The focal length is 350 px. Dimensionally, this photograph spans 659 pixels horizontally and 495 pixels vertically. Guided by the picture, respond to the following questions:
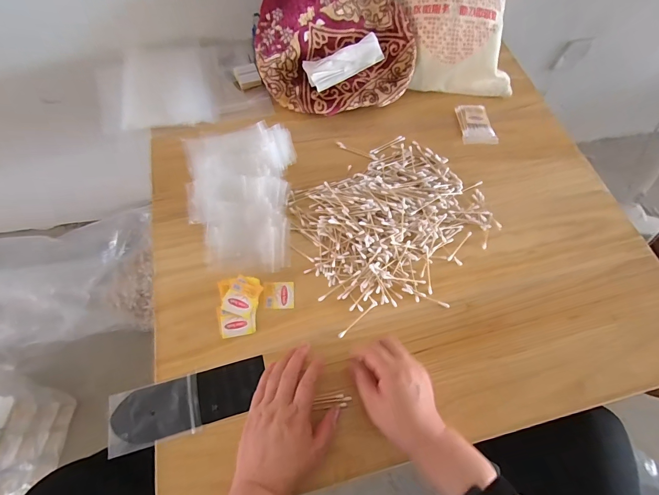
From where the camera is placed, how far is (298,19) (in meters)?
0.584

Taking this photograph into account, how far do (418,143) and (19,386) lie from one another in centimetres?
92.4

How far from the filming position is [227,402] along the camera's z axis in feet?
1.389

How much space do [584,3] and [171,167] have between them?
1.420m

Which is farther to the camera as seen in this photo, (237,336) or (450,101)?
(450,101)

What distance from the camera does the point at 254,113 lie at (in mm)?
646

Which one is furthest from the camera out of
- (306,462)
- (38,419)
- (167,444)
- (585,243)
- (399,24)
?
(38,419)

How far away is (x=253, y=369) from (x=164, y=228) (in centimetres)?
25.5

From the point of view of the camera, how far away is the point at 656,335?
1.610 ft

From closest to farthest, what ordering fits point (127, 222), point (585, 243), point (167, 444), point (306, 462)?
1. point (306, 462)
2. point (167, 444)
3. point (585, 243)
4. point (127, 222)

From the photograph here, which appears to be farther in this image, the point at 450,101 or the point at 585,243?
the point at 450,101

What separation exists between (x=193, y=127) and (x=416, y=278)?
458 millimetres

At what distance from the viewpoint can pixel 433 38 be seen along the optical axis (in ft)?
2.082

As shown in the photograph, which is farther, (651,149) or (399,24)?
(651,149)

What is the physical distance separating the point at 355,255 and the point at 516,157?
1.197ft

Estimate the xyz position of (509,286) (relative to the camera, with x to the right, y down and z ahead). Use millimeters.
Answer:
(272, 58, 525)

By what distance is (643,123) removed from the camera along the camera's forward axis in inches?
46.37

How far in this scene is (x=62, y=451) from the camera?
0.806m

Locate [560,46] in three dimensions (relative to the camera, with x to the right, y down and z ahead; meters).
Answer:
(0.613, -0.532, 0.921)

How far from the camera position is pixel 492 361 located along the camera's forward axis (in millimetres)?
469

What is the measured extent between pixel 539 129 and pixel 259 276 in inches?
22.86

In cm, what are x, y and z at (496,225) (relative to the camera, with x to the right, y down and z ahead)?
(27.3, -3.6, 56.9)

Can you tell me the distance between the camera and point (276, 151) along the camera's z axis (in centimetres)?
57.2
